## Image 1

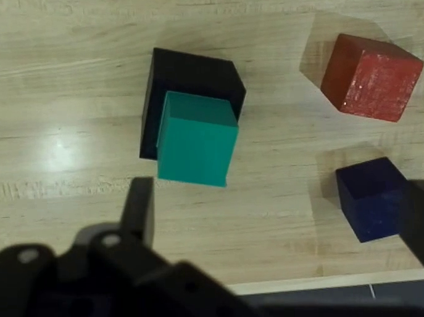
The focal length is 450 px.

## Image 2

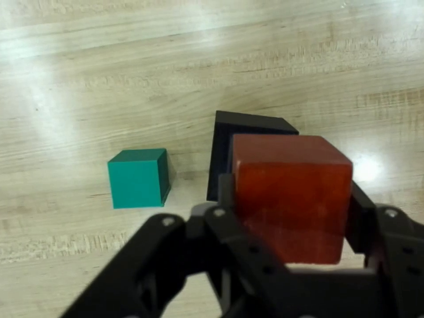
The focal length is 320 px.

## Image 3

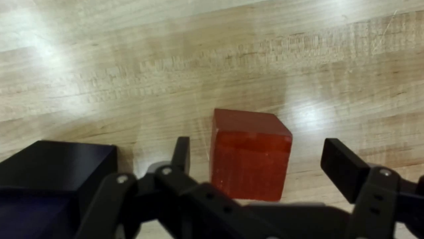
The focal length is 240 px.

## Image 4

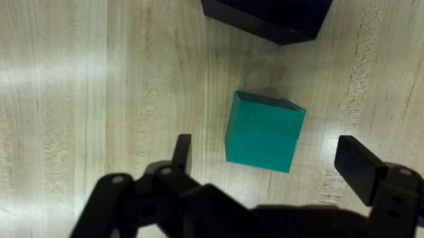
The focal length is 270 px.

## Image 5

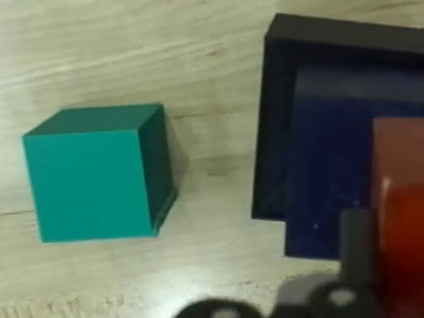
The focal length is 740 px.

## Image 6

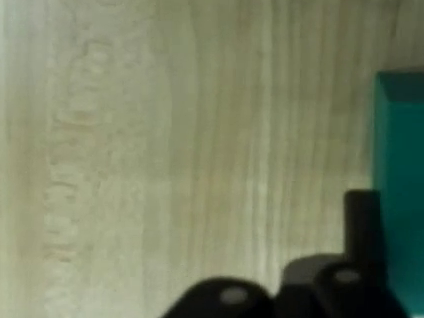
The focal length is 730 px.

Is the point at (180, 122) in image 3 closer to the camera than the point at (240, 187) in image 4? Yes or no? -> Yes.
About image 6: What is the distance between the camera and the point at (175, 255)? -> 0.203 m.
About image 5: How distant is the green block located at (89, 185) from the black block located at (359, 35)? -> 0.119 m.
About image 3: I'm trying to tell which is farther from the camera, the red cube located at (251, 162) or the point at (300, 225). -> The red cube located at (251, 162).
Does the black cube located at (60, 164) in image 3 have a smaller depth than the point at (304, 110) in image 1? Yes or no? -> Yes.
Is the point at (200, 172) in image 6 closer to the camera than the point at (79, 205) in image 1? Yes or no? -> Yes.
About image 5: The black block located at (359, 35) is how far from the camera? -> 0.270 m.
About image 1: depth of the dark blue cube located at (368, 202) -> 0.400 m.
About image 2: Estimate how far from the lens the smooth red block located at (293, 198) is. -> 0.140 m.
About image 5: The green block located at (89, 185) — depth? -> 0.300 m.
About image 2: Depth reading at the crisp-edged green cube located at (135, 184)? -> 0.290 m.
